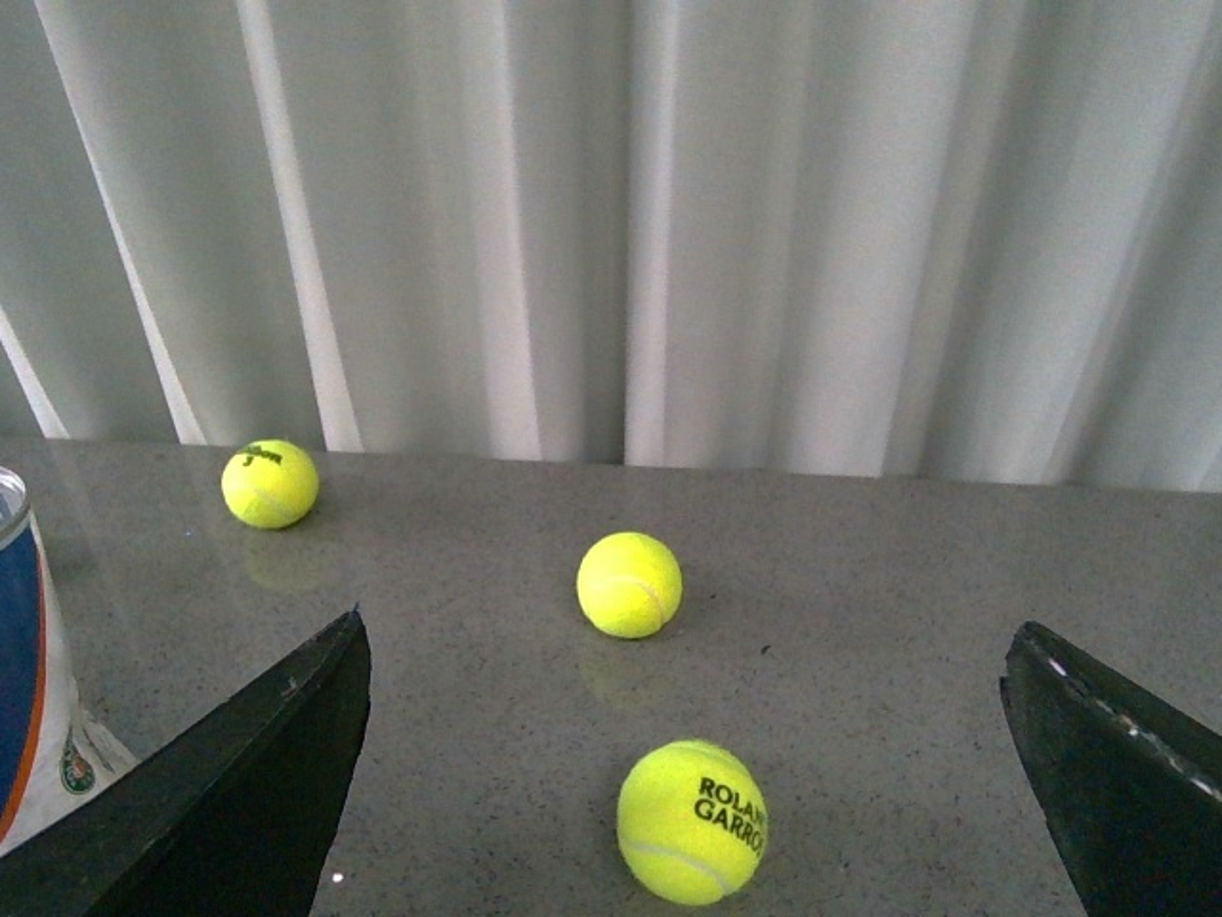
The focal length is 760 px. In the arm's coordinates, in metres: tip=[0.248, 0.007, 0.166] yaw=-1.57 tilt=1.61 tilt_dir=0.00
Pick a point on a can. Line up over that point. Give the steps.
Can: pixel (62, 755)
Where the gripper would land: below the picture
Gap right in the picture ≈ -0.187 m
Gap up in the picture ≈ 0.091 m
Picture right, in the arm's axes = (cos(yaw), sin(yaw)) = (cos(-1.57), sin(-1.57)) = (0.001, -1.000)
Picture up, in the arm's axes = (-sin(yaw), cos(yaw)) = (1.000, 0.001)
Move = gap right × picture right + gap up × picture up = -0.187 × (0.001, -1.000) + 0.091 × (1.000, 0.001) = (0.091, 0.187) m
Goal = tip + move = (0.248, 0.007) + (0.091, 0.187) = (0.339, 0.194) m
Distance to move = √(0.091² + 0.187²) = 0.208 m
Lined up to begin with (within 0.02 m)? 0.208 ≥ 0.02, so no
